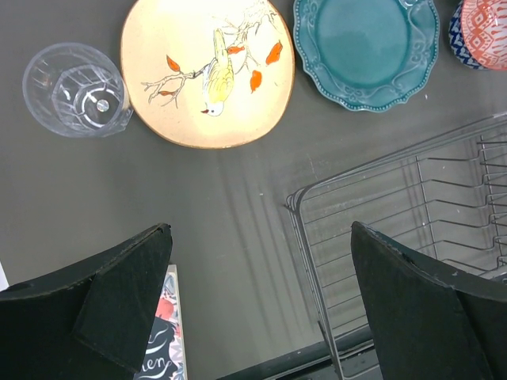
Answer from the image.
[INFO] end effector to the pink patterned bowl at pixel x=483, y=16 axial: 341 millimetres
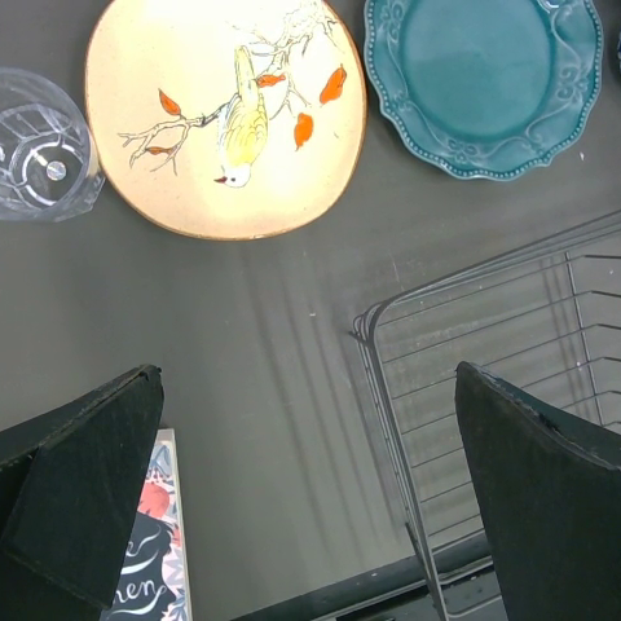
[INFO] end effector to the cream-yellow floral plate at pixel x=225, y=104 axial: 278 millimetres
